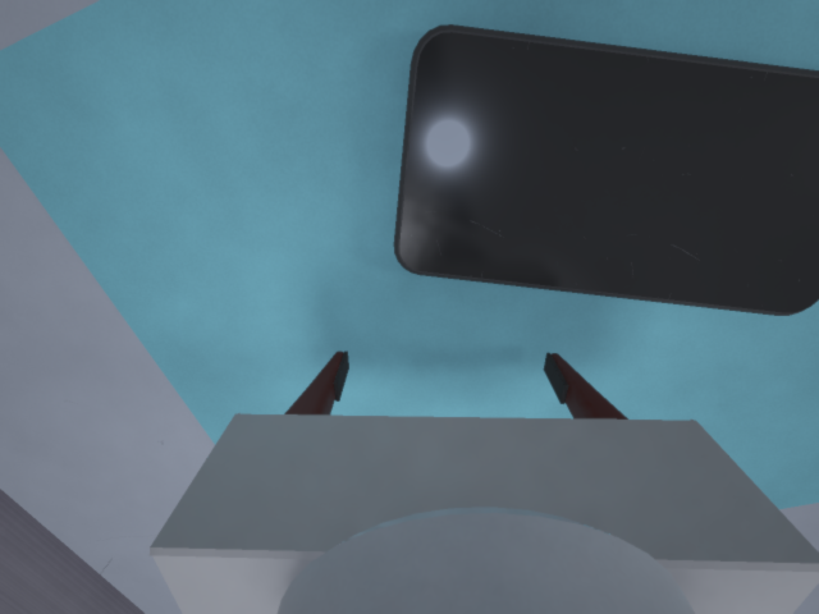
> What planar move lines the claw up with the phone, no forward motion (inches)? A rough figure will do. Return JSON. Positive means right and up.
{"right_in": 2, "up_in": 3}
> What planar move lines the claw up with the point at <46, 316>, no forward motion (inches)? A rough figure will do. Return JSON. Count right and up as positive.
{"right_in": -6, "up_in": 0}
> What planar move lines the claw up with the point at <380, 47>, no forward motion (inches)? A rough figure will do. Return JSON. Positive means right and up.
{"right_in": -1, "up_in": 4}
> Give me the side offset to the point at <278, 184>, measured from the fingertips. [inches] A rough figure will do. Return JSON. Positive means right.
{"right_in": -2}
> i need the depth for the phone
[inches] A rough figure will do. Return JSON.
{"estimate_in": 4}
